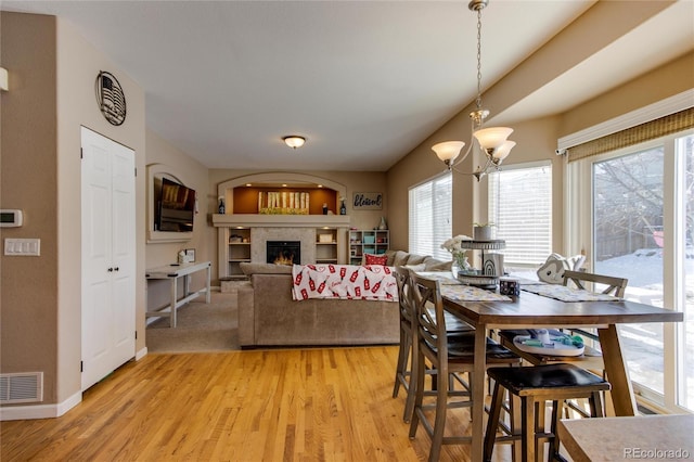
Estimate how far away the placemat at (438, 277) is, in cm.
251.8
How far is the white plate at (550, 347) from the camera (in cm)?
174.6
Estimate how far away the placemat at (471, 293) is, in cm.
192.4
